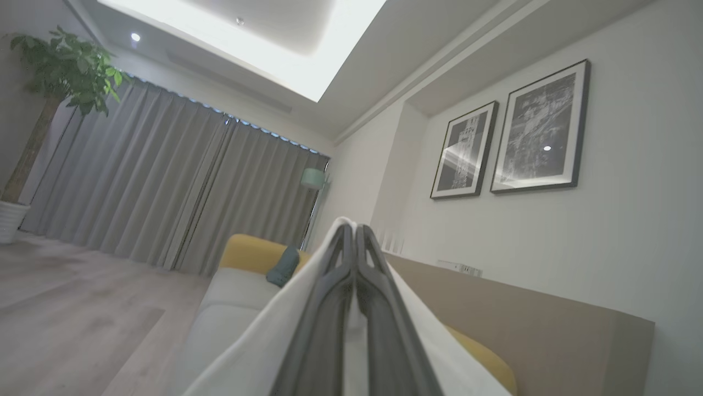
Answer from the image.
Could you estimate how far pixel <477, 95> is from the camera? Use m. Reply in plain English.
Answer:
From the viewpoint of this photo, pixel <477, 95> is 1.847 m away.
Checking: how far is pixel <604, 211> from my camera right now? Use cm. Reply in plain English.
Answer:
From where the picture was taken, pixel <604, 211> is about 94.0 cm away.
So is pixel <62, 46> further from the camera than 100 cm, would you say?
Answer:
Yes
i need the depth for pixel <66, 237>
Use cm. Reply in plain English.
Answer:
Relative to the camera, pixel <66, 237> sits at a depth of 285.2 cm.
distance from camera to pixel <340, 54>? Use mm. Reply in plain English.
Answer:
Measured from the camera, pixel <340, 54> is 2363 mm away.
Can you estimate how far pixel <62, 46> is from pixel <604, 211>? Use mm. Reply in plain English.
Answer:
Pixel <604, 211> and pixel <62, 46> are 3979 mm apart.
